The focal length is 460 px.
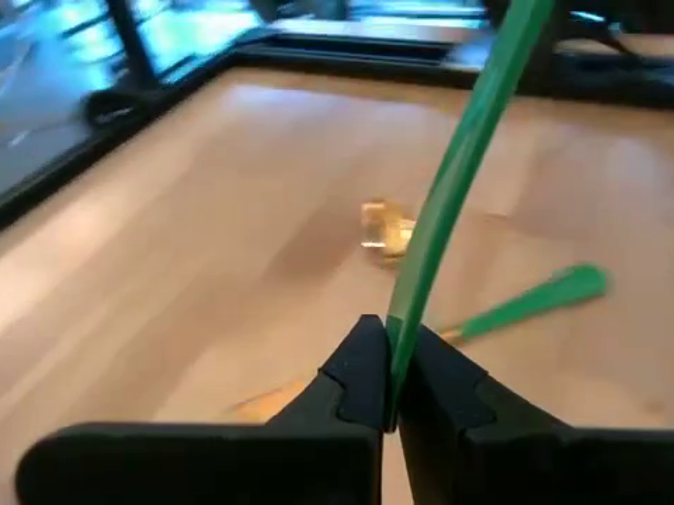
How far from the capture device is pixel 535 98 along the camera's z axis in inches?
17.65

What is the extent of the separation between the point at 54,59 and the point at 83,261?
14.091ft

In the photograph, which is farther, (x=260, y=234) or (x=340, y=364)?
(x=260, y=234)

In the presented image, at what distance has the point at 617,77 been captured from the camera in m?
0.417

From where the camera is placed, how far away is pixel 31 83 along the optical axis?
3.409m

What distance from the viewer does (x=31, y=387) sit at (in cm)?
26.3

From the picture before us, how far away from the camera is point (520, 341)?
252 millimetres

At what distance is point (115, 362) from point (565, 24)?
0.460 meters

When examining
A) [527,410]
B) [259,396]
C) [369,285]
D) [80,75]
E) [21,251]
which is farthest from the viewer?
[80,75]

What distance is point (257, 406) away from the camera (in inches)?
9.47

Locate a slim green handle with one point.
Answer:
(454, 167)

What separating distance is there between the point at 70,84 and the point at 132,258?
3.683 metres

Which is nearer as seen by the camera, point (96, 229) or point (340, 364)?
point (340, 364)

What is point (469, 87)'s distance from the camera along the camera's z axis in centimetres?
47.1

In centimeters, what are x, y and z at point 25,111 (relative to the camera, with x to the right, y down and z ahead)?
(-213.0, -96.7, 306.4)

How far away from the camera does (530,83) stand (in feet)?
1.456

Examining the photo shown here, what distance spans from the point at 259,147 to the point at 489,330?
0.281 metres

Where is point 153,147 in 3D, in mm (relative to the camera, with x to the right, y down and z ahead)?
(-187, -107, 461)
